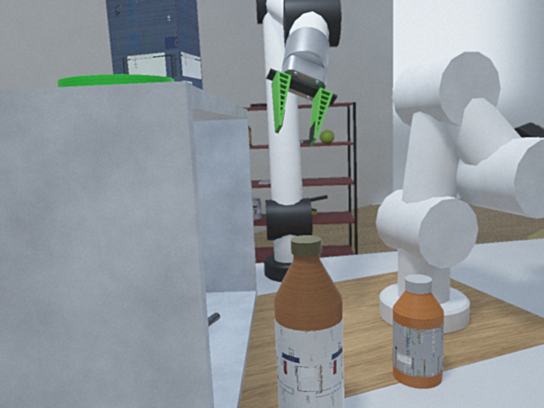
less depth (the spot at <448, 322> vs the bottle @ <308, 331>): the bottle @ <308, 331>
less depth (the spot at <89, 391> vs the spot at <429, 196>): the spot at <89, 391>
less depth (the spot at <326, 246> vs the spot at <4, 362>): the spot at <4, 362>
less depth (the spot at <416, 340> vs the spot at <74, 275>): the spot at <74, 275>
